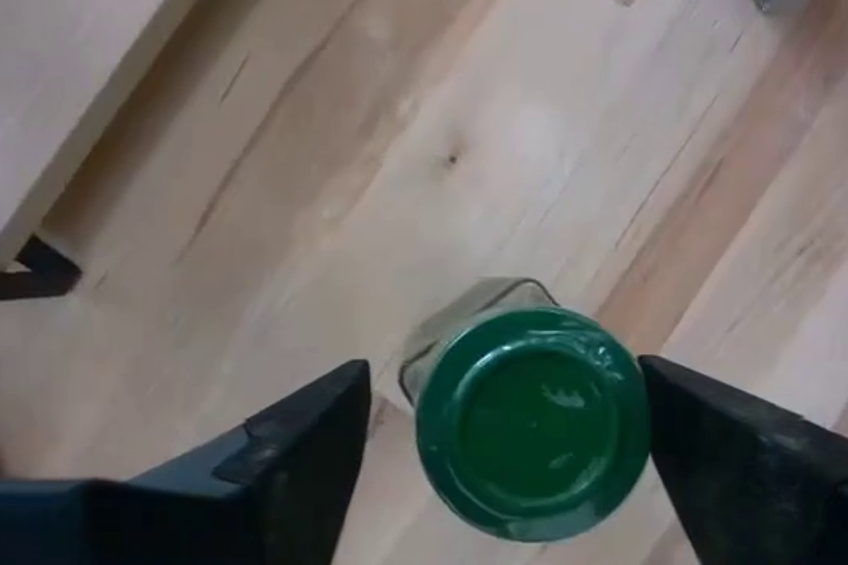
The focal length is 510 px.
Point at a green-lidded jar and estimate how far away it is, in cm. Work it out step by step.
Position in the image: (521, 380)
Edges: (440, 495), (603, 331)
Size in pixels = √((603 - 440)² + (495 - 331)²) = 231 px
Actual size ≈ 4.3 cm
Distance from the camera = focal length · actual size / size in pixels = 510 · 4.3 / 231 = 9.5 cm
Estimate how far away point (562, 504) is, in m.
0.093
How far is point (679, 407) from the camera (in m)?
0.086
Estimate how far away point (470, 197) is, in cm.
20.2
